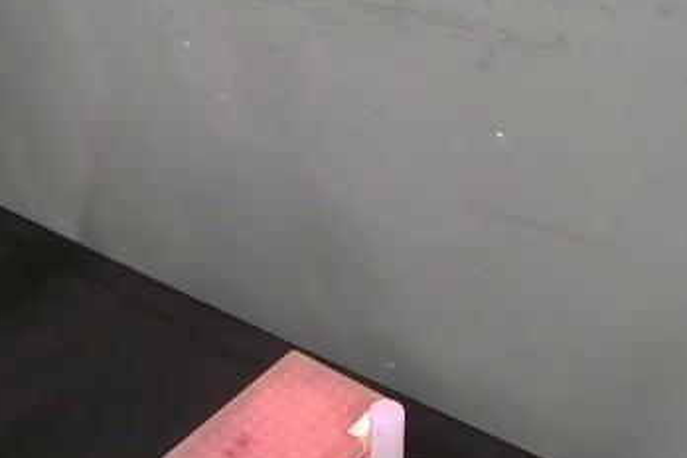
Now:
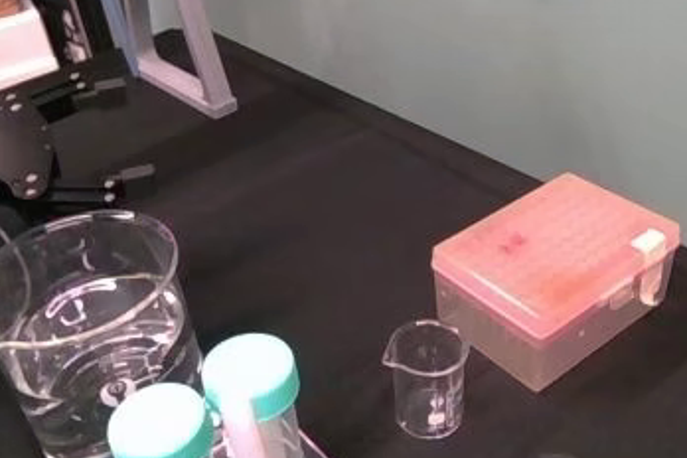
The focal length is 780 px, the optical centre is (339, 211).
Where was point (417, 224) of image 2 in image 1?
[158, 407]
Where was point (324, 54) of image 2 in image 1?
[87, 172]
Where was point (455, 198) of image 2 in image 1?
[197, 370]
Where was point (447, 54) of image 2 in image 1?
[206, 174]
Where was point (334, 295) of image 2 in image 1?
out of view
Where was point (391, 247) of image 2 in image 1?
[132, 439]
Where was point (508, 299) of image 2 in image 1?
out of view
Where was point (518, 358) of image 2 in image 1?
out of view
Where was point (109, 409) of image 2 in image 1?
out of view
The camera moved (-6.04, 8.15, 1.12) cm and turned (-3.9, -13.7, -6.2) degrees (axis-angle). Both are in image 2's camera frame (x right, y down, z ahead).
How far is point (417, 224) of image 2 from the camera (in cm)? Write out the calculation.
In image 1: (158, 407)
Lens distortion: small
With the camera's turn undone = (158, 407) rotated by (3.9, 13.7, 6.2) degrees = (332, 337)
Disparity in y = 337 - 224 = 113 px
Pixels from centre = 337 - 211 = 126 px
Depth = (focal length * move down - pixels from centre * move ahead) / disparity = (780 * 8.15 - 126 * 1.12) / 113 = (6357 - 141.12) / 113 = 6215.88 / 113 = 55.0 cm
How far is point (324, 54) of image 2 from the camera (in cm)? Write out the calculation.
In image 1: (87, 172)
Lens distortion: small
With the camera's turn undone = (87, 172) rotated by (3.9, 13.7, 6.2) degrees = (289, 105)
Disparity in y = 105 - 54 = 51 px
Pixels from centre = 105 - 211 = -106 px
Depth = (focal length * move down - pixels from centre * move ahead) / disparity = (780 * 8.15 - (-106) * 1.12) / 51 = (6357 - (-118.72)) / 51 = 6475.72 / 51 = 127.0 cm
